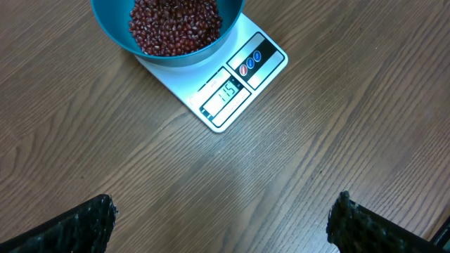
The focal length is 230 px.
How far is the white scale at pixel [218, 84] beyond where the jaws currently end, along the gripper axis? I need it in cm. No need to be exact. That'd be 24 cm.
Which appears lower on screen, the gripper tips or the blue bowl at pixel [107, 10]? In the photo, the gripper tips appear lower than the blue bowl at pixel [107, 10].
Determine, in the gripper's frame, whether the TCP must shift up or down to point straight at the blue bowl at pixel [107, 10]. You'd move up.
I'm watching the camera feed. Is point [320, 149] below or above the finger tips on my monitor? In the picture, point [320, 149] is above the finger tips.
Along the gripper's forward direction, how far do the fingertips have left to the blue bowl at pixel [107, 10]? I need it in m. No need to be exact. 0.22 m or so.
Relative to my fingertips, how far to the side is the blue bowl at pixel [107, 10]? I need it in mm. It comes to 134 mm left.
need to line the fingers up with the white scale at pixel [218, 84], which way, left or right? Left, no doubt.
